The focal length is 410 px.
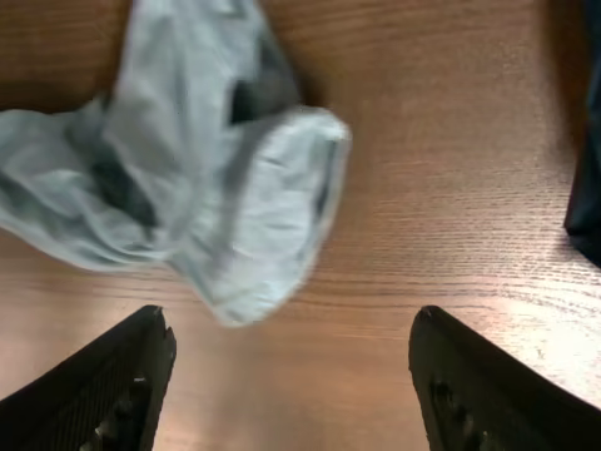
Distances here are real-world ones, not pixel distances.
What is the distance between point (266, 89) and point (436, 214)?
126 mm

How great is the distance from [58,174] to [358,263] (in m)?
0.204

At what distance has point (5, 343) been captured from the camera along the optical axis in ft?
1.314

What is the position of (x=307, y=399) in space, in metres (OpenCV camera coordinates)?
(0.006, 0.147, 0.343)

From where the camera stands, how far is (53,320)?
0.368 meters

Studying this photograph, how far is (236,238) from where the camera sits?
24.3 centimetres

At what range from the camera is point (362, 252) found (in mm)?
271

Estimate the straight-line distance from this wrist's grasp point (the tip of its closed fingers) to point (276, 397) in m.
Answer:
0.281

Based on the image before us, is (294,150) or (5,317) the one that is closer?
(294,150)

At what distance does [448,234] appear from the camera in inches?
10.00

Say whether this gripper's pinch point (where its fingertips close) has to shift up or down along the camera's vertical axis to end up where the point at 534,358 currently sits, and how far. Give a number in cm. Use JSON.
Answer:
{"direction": "down", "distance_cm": 5.7}

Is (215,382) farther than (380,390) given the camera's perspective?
Yes

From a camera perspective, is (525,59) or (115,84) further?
(115,84)

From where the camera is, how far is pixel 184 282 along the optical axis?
1.032ft

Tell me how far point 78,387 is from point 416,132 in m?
0.209

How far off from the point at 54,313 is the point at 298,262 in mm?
254

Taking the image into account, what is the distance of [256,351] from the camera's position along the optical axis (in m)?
0.331

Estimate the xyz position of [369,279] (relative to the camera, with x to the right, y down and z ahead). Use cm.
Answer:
(4.7, 3.7, 28.0)

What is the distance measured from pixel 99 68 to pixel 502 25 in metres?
0.233

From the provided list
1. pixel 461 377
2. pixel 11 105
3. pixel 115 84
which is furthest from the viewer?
pixel 11 105

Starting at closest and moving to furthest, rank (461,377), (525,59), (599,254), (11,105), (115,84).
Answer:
1. (461,377)
2. (525,59)
3. (599,254)
4. (115,84)
5. (11,105)

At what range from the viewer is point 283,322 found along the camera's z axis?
312 millimetres

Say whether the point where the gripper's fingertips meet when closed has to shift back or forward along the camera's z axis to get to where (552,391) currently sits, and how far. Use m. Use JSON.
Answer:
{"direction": "back", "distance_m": 0.031}

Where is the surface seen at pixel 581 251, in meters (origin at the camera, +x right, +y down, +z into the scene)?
(0.162, 0.015, 0.237)

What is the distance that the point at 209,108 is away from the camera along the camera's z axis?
22.8 cm

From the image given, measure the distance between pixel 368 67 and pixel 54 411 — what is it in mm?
210

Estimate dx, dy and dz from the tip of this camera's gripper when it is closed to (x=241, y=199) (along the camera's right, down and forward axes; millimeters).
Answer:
(-31, -49, 138)
